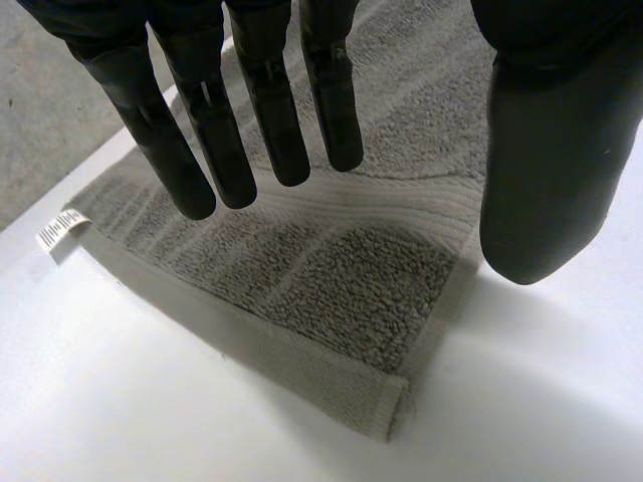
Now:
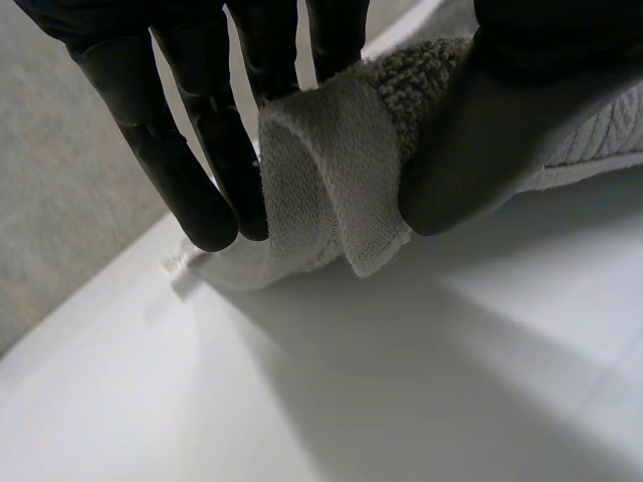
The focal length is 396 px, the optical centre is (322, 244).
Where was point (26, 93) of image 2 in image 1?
out of view
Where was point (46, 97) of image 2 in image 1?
out of view
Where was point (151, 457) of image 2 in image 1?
[27, 430]
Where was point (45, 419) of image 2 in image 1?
out of view
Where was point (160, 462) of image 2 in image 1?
[36, 433]
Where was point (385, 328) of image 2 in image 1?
[241, 287]
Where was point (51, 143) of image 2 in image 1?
out of view
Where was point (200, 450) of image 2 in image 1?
[75, 415]
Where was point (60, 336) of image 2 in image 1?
out of view
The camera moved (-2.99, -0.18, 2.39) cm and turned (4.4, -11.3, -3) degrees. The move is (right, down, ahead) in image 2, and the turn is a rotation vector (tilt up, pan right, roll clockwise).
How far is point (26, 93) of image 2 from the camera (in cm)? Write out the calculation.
In image 1: out of view, so can't triangulate
Depth by eye ≈ 45.8 cm
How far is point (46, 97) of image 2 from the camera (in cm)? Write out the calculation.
In image 1: out of view, so can't triangulate
Depth by eye ≈ 46.8 cm
